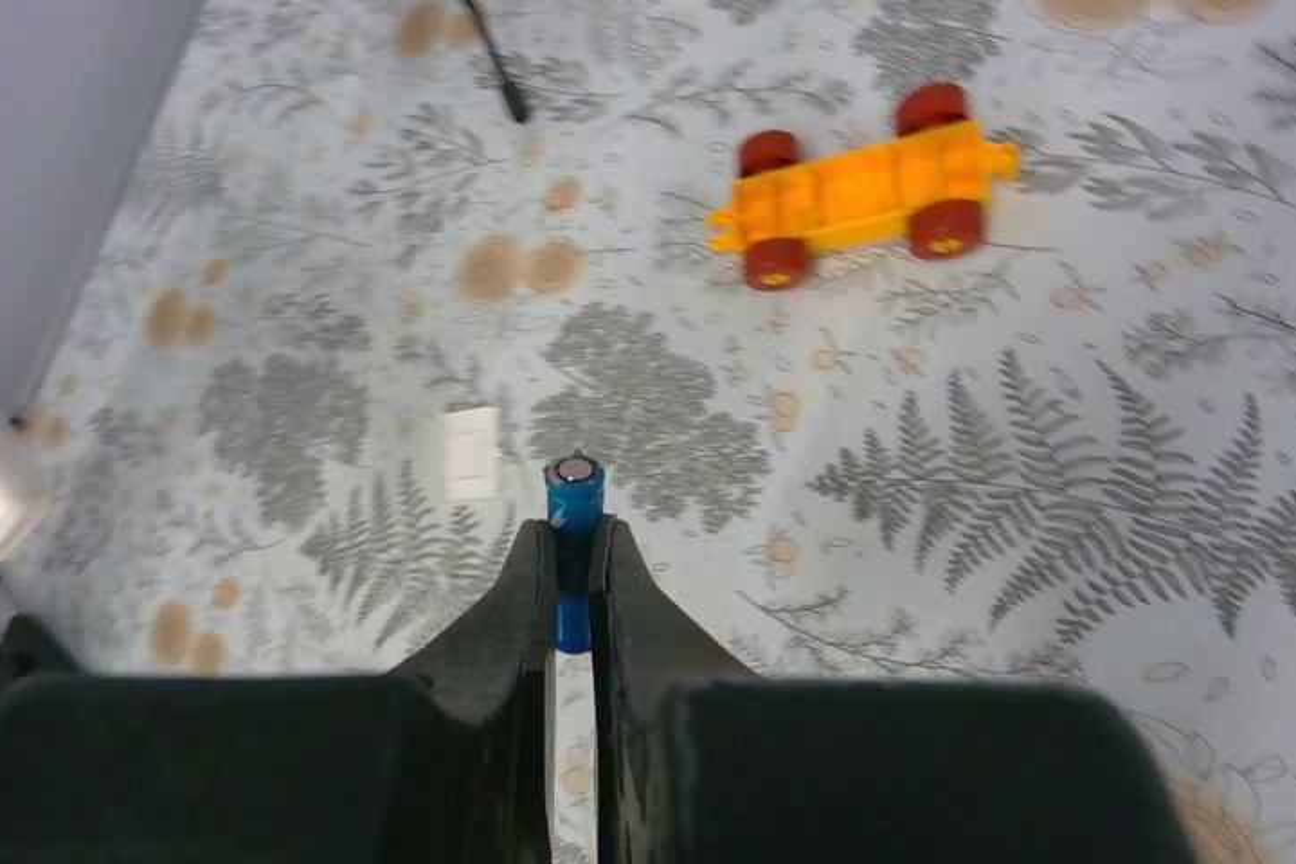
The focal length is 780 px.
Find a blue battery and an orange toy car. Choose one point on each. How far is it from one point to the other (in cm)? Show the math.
Blue battery: pixel (571, 476), depth ≈ 13.7 cm
Orange toy car: pixel (900, 188), depth ≈ 29.4 cm
Gap in the image plane ≈ 16.0 cm
Depth gap = 29.4 - 13.7 = 15.7 cm
Straight-line distance = √(gap in the image plane² + depth gap²) = √(16.0² + 15.7²) = 22.4 cm
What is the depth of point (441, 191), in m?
0.442
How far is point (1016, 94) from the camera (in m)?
0.304
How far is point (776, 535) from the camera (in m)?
0.316
